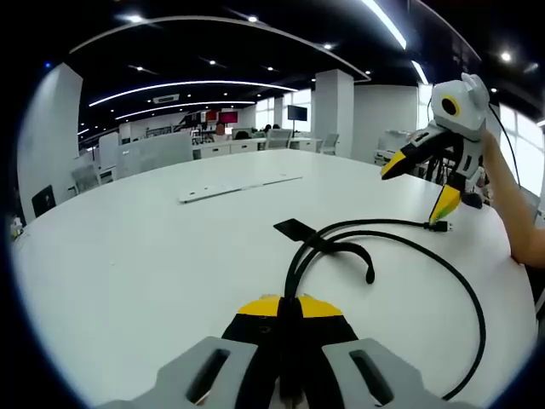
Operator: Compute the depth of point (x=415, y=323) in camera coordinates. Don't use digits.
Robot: nine centimetres
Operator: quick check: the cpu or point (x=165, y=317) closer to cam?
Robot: no cpu in view
